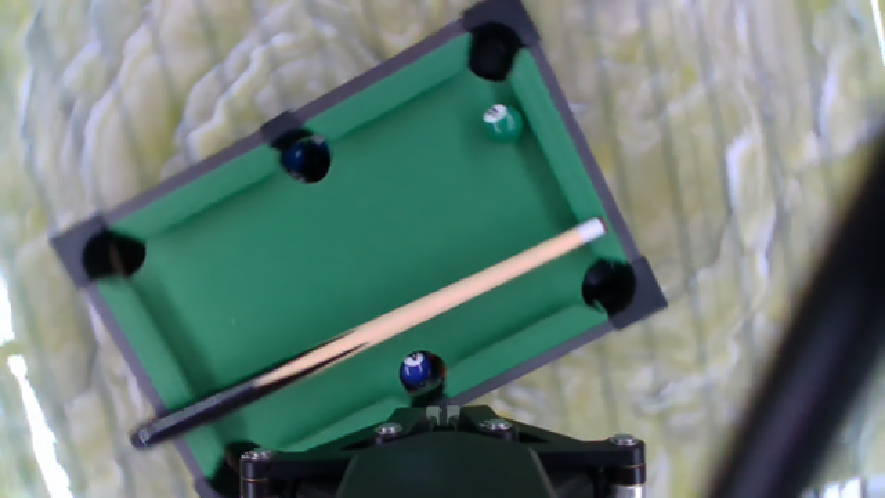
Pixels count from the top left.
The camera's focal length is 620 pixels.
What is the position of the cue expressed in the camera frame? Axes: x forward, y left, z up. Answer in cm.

(42.0, 3.6, -4.4)

